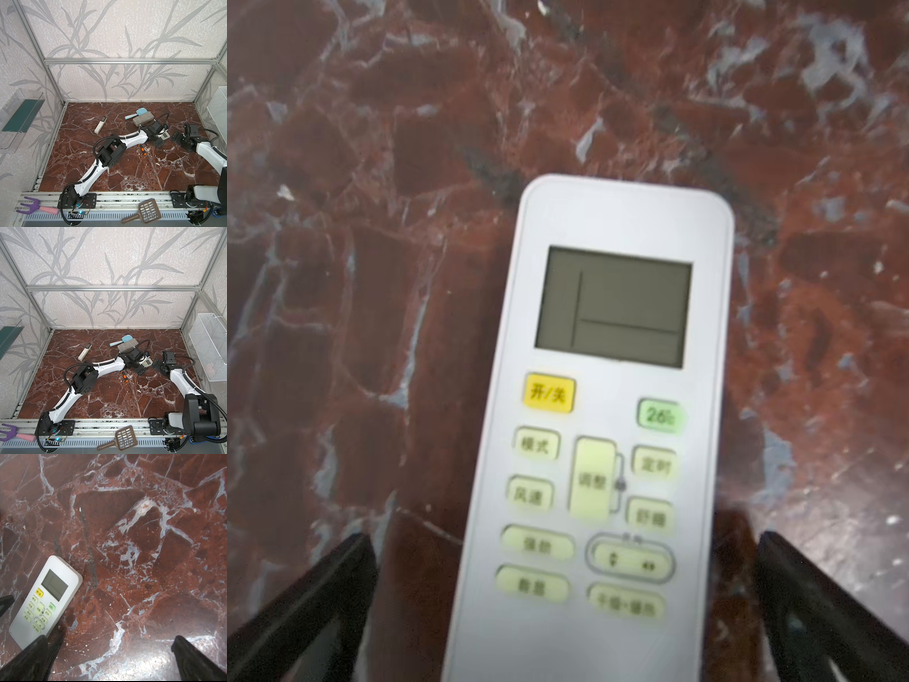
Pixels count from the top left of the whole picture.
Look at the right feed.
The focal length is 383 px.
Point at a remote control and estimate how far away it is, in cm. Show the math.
Pixel: (611, 414)
Opposite edges: (483, 427), (717, 445)
Span in pixels = √((717 − 483)² + (445 − 427)²) = 235 px
Actual span ≈ 5.6 cm
Distance from the camera = focal length × actual span / span in pixels = 383 × 5.6 / 235 = 9.1 cm
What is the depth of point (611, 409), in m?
0.093
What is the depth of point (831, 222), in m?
0.110
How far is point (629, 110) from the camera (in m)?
0.121
